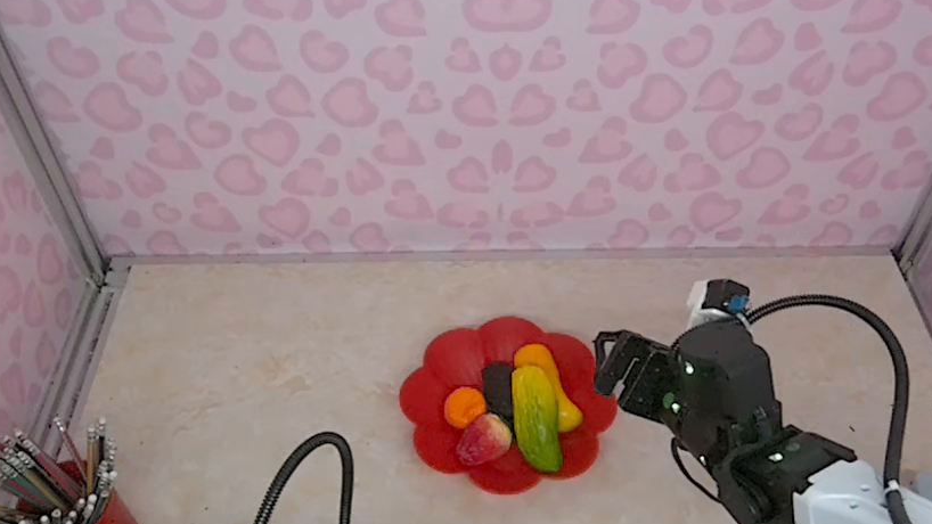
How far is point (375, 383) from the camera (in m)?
1.097
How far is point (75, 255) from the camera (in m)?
1.220
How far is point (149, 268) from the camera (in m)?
1.238
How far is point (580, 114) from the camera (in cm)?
109.5
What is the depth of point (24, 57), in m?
1.016
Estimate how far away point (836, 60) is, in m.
1.043
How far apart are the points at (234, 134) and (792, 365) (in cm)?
78.9
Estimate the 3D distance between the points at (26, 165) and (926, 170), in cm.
119.7
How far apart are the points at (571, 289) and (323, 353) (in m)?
0.355
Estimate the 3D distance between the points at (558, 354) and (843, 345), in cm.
39.2
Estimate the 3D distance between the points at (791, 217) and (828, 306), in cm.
53.6
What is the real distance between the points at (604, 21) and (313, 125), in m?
0.385
